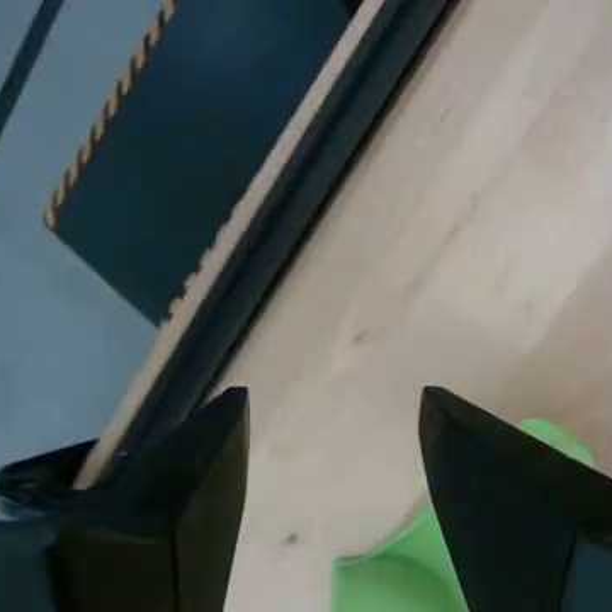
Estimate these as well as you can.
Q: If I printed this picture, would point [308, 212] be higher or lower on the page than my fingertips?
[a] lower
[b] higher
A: b
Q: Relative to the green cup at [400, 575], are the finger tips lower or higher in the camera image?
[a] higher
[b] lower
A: a
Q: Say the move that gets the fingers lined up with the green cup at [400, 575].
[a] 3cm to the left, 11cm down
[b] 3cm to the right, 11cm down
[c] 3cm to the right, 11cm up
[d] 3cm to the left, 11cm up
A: b
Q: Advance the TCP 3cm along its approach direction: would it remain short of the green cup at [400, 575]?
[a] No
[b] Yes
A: b
